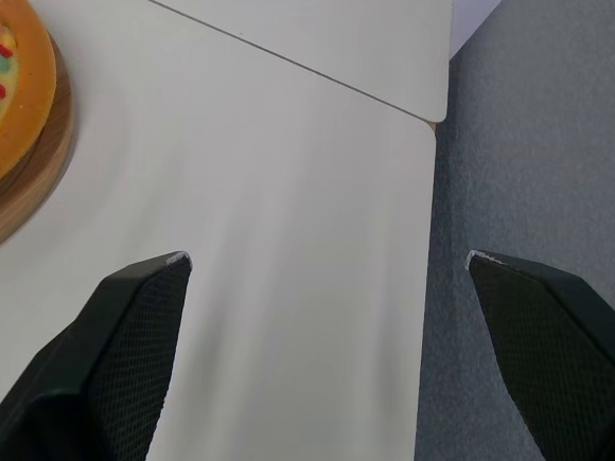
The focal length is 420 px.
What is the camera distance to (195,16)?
272 mm

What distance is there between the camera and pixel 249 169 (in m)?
0.24

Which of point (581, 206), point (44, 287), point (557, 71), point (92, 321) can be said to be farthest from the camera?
point (557, 71)

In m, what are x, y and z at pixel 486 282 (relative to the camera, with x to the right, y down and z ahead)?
(0.041, 0.012, 0.097)

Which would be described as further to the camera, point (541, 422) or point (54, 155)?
point (54, 155)

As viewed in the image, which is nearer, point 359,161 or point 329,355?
point 329,355

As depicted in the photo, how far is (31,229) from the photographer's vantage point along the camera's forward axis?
0.19 meters

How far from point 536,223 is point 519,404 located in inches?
7.80

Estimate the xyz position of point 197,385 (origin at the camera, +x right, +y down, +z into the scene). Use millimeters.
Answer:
(-50, 71, 190)

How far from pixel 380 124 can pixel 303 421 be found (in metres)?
0.20

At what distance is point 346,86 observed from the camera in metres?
0.30

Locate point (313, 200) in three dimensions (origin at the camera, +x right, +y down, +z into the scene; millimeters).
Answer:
(3, -18, 250)

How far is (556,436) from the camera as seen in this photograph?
72 millimetres

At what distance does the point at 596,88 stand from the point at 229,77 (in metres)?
0.22

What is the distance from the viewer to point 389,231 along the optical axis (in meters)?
0.26

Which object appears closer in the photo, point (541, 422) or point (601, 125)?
point (541, 422)

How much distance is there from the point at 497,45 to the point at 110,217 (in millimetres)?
339

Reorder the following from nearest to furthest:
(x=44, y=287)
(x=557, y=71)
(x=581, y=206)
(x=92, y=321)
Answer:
1. (x=92, y=321)
2. (x=44, y=287)
3. (x=581, y=206)
4. (x=557, y=71)

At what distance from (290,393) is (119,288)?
15.1cm

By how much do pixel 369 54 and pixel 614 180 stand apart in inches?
7.40

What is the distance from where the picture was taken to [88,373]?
5.7cm

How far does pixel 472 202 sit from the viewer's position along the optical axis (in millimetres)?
310

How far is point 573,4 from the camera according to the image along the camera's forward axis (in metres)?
0.29
